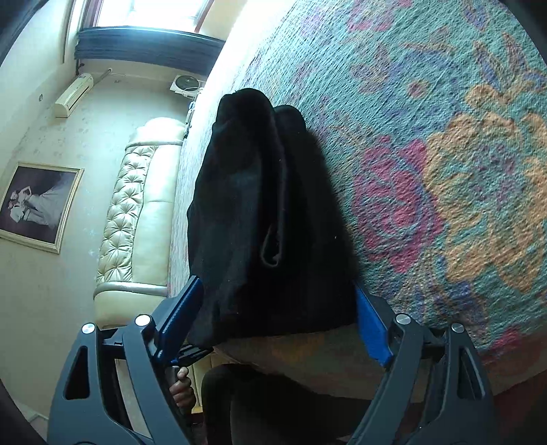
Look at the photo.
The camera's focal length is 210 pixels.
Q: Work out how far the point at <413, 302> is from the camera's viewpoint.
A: 3.1 inches
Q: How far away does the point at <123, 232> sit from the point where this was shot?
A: 47.8 inches
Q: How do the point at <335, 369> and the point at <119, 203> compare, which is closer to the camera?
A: The point at <335, 369>
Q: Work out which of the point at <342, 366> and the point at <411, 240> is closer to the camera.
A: The point at <411, 240>
